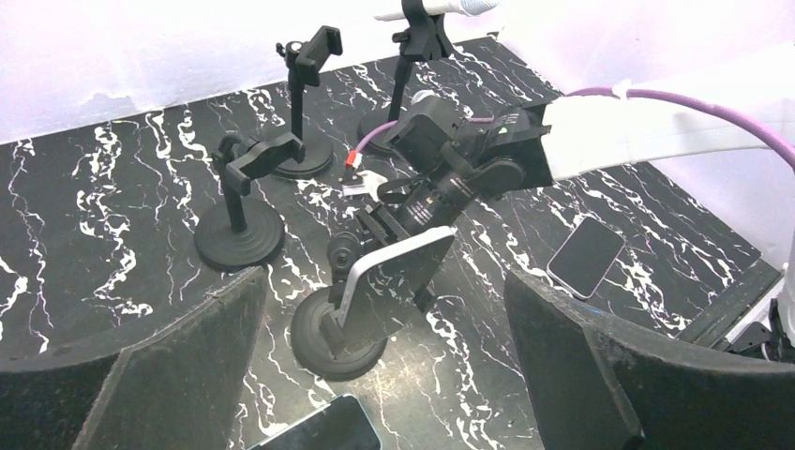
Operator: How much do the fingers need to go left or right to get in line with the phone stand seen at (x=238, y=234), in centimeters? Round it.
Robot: Left by 19cm
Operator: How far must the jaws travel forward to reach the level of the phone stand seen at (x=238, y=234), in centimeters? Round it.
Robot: 24cm
